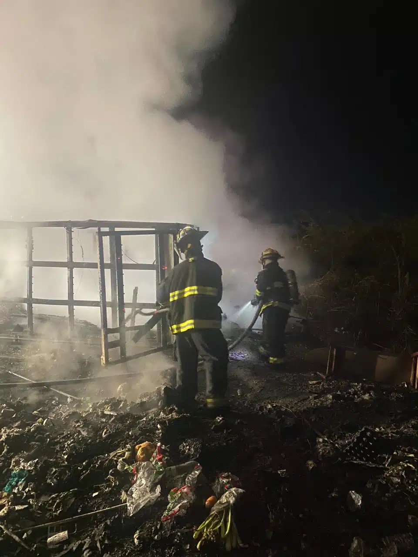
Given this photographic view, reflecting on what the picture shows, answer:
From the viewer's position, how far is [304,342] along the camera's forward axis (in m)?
8.55

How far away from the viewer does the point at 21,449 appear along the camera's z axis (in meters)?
3.31

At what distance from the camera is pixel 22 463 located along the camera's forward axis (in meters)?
3.08

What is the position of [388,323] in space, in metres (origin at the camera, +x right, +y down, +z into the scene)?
(5.30, 1.33, 10.07)

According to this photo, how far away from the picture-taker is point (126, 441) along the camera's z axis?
3346 millimetres

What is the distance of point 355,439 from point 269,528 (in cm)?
142

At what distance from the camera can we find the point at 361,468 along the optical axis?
2.96m

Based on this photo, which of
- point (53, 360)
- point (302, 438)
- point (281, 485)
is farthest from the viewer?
point (53, 360)

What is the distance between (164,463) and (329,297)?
35.0ft

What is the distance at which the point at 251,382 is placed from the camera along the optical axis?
5.51 metres

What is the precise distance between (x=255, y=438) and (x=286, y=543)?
1.19 meters

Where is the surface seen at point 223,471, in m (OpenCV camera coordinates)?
(0.12, 1.63, 2.87)

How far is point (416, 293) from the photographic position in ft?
32.9

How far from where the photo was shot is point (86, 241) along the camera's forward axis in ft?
33.2

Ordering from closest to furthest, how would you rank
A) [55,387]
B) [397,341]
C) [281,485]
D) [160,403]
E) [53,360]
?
[281,485] → [160,403] → [55,387] → [53,360] → [397,341]

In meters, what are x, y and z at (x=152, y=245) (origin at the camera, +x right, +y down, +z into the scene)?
(-1.55, -0.90, 9.29)

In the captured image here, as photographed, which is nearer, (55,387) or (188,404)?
(188,404)

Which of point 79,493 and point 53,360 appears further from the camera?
point 53,360

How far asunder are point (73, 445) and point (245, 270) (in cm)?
1293

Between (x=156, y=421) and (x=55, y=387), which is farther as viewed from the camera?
(x=55, y=387)

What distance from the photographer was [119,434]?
11.5 ft

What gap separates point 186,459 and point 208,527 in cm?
80

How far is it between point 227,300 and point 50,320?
9191mm
